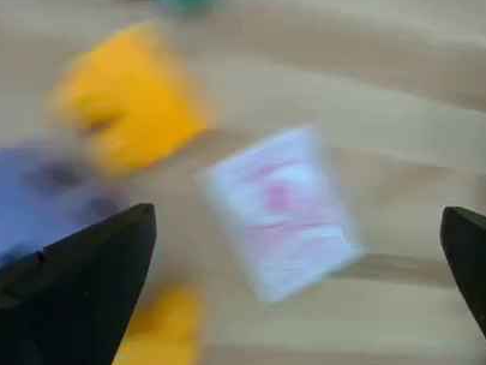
**left/right + up/down from the gripper axis to the yellow plastic block located at (124,96)
(a) 81 mm left, 15 mm up (b) 81 mm right, 15 mm up**
(a) 81 mm left, 15 mm up

**Forward distance along the tool axis, fingertips to the yellow plastic block located at (124,96)?
(a) 96 mm (b) 269 mm (c) 161 mm (d) 448 mm**
(a) 96 mm

